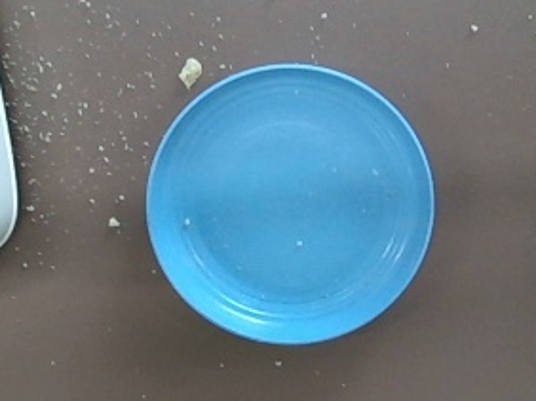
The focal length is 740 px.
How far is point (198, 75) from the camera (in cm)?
50.7
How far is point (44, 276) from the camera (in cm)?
55.4
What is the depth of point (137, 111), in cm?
51.6
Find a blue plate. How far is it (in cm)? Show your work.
Position in the image: (291, 202)
Edges: (147, 205), (434, 205)
Size in pixels = 434 − 147 = 287 px
True size ≈ 19.8 cm
Depth = focal length × true size ÷ size in pixels = 740 × 19.8 ÷ 287 = 51.1 cm
